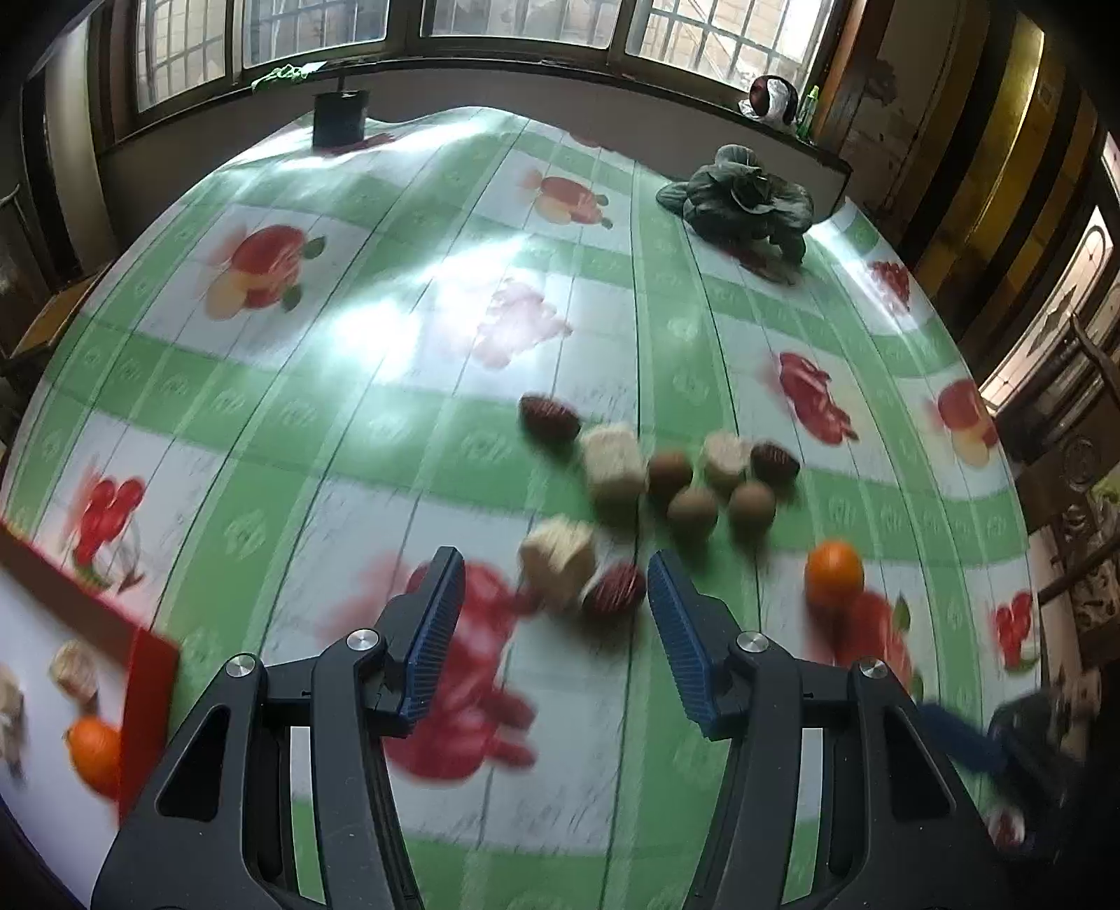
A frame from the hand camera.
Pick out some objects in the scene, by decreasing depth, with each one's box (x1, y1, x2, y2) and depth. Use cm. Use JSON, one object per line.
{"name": "dark green leafy vegetable", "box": [657, 145, 813, 264], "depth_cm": 36.6}
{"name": "brown round nut", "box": [750, 442, 801, 487], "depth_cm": 20.7}
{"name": "beige nougat chunk", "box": [702, 430, 750, 490], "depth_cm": 20.2}
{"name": "brown round nut", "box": [519, 394, 581, 445], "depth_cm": 20.0}
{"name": "brown round nut", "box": [647, 449, 694, 503], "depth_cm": 18.6}
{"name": "brown round nut", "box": [728, 481, 776, 536], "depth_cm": 18.2}
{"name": "beige nougat chunk", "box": [579, 424, 646, 503], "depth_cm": 17.7}
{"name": "brown round nut", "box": [666, 486, 719, 540], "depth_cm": 17.6}
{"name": "orange tangerine", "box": [804, 539, 864, 610], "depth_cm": 16.1}
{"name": "brown round nut", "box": [583, 563, 647, 615], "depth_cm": 15.5}
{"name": "beige nougat chunk", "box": [519, 517, 596, 608], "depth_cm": 14.6}

